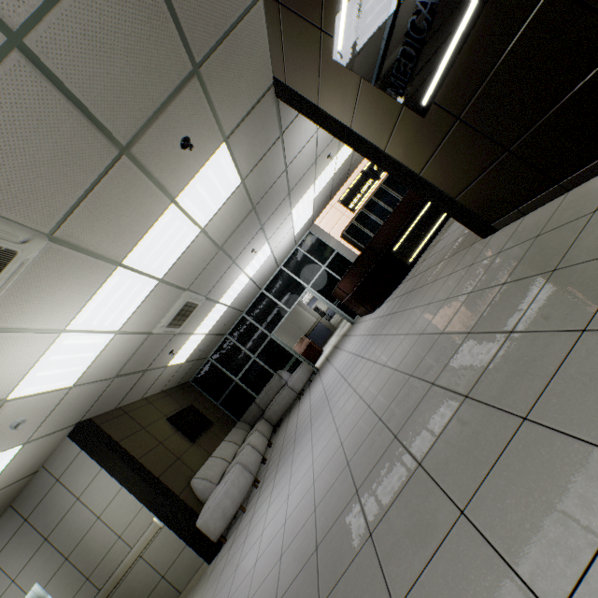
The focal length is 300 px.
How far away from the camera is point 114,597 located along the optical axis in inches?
195

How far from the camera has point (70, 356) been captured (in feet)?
12.8

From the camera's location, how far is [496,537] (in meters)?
1.11

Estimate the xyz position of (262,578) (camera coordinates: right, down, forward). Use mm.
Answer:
(-335, 2541, 2715)

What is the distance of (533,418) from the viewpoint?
1315mm

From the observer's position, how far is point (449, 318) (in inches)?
116

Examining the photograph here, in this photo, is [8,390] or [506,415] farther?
[8,390]

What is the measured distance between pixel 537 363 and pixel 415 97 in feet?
7.91

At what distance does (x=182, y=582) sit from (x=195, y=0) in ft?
24.9

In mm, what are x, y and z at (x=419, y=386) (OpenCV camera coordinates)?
(1016, 739, 2529)

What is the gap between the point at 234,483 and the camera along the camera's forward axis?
17.9 ft

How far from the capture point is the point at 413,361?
9.95 feet

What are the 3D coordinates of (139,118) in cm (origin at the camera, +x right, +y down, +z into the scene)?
(-138, -156, 259)

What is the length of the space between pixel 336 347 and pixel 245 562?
276 inches

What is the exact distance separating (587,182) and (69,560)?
8.53m

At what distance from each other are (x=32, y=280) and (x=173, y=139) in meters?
1.88

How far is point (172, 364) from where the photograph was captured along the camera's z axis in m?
7.68

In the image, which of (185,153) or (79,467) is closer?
(185,153)

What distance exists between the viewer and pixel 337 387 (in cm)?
547

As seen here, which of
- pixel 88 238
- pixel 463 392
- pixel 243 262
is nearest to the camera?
pixel 463 392

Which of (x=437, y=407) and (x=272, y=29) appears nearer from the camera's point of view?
(x=437, y=407)

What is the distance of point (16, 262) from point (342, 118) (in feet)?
11.7

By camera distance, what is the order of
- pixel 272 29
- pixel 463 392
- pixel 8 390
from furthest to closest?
pixel 8 390
pixel 272 29
pixel 463 392
